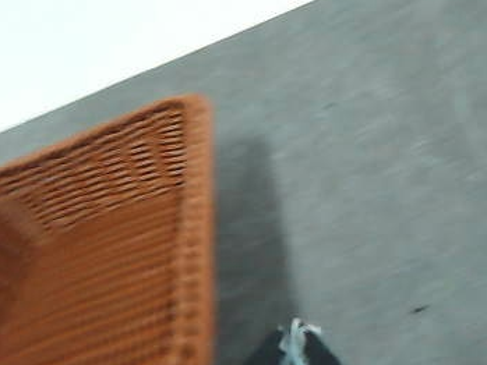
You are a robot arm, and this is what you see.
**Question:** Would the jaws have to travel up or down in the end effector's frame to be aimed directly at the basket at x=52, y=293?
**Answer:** Move the gripper down.

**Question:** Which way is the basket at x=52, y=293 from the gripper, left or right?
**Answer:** Going by the photo, left.

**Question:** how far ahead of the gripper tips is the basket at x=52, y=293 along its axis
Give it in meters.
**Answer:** 0.228 meters.

